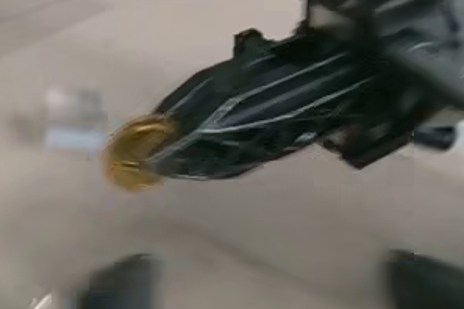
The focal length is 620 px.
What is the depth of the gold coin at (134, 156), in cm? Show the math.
Real span: about 2.2 cm
Endpoints: (125, 189), (147, 114)
Span in pixels = sqrt((147 - 125)^2 + (189 - 114)^2) = 78 px
Distance = focal length * real span / span in pixels = 620 * 2.2 / 78 = 17.5 cm
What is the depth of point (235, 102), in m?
0.176
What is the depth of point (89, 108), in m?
0.322
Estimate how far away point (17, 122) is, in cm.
31.4
